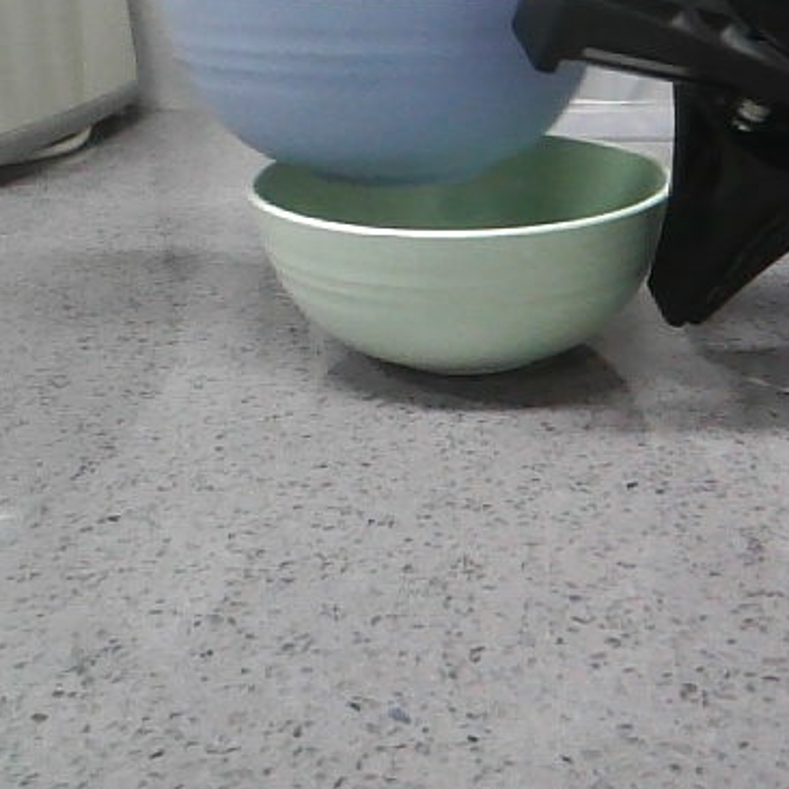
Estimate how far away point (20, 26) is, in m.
0.537
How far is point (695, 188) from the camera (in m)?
0.299
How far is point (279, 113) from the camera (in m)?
0.280
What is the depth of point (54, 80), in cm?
57.3
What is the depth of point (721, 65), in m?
0.234
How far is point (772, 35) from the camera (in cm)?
24.6
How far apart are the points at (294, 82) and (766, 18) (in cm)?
11.9
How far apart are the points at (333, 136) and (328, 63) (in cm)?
2.1
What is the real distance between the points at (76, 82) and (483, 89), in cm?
41.3
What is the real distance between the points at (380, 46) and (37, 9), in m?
0.376
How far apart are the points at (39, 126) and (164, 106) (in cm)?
19.9
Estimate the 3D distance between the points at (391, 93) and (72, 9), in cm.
41.4
